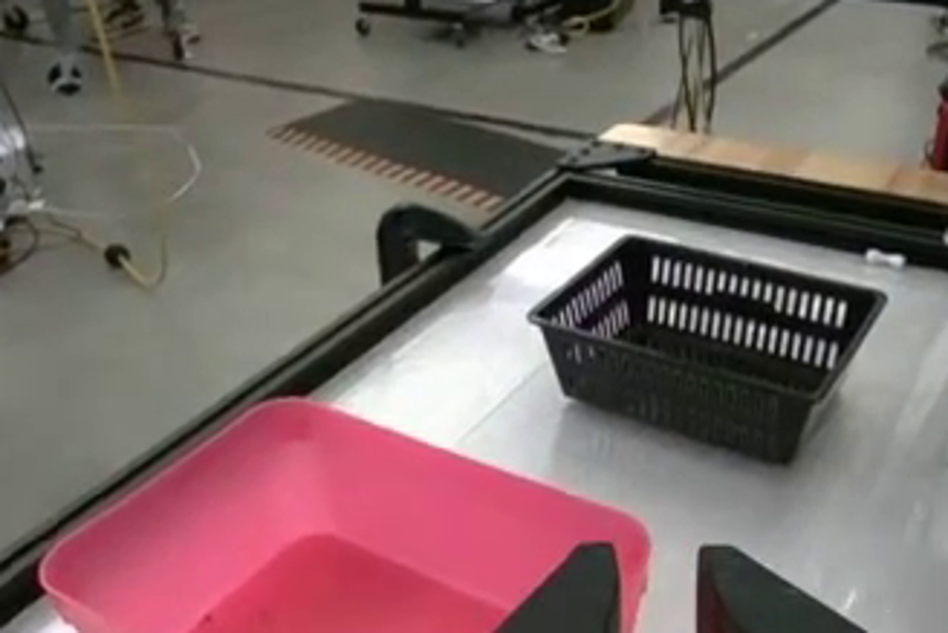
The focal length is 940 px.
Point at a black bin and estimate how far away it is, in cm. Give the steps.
Pixel: (686, 302)
Endpoints: (535, 309), (836, 379)
Size in the image = √((836 - 535)² + (379 - 309)²) = 309 px
Physical size ≈ 16.6 cm
Distance from the camera = focal length × physical size / size in the image = 940 × 16.6 / 309 = 50.5 cm
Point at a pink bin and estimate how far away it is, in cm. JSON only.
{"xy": [287, 588], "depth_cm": 39.6}
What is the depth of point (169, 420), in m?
1.97
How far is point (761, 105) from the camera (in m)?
3.37
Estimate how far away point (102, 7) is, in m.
4.47
